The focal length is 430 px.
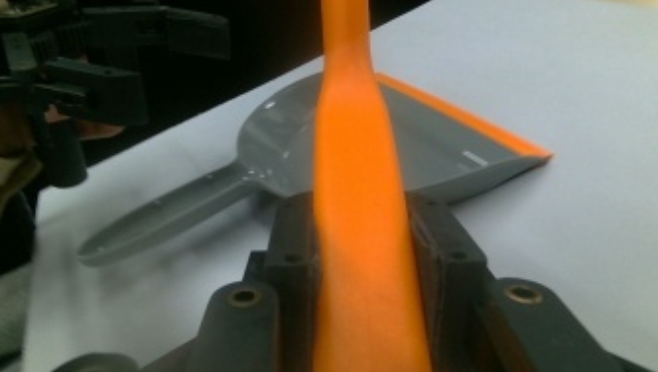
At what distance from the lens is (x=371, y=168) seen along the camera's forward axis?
0.094 m

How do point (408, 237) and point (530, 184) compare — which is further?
point (530, 184)

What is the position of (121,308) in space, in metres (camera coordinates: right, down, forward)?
(-0.120, 0.071, 0.242)

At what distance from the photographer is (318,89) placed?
0.348m

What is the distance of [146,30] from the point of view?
0.805 ft

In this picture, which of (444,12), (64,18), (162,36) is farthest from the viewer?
(444,12)

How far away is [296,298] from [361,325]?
13mm

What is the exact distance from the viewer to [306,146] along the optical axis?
31.8 cm

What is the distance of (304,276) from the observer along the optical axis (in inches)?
2.91

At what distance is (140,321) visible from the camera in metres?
0.230

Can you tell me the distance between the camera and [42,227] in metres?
0.331

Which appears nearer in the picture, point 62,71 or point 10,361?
point 62,71

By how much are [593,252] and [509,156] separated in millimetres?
73

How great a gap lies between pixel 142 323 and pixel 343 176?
0.188 meters

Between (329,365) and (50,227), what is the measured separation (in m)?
0.336

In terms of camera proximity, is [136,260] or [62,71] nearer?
[62,71]

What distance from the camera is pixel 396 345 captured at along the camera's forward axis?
0.244 feet

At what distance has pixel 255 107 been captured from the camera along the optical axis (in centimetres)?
40.0

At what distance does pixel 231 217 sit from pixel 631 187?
0.224 meters

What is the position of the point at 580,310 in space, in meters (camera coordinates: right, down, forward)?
(0.102, 0.050, 0.173)

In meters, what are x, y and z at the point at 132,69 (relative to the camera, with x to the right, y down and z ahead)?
(-0.116, -0.069, 0.252)

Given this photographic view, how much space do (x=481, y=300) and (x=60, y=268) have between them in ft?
0.986

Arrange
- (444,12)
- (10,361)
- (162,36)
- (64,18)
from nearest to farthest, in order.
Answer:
(64,18) → (162,36) → (444,12) → (10,361)
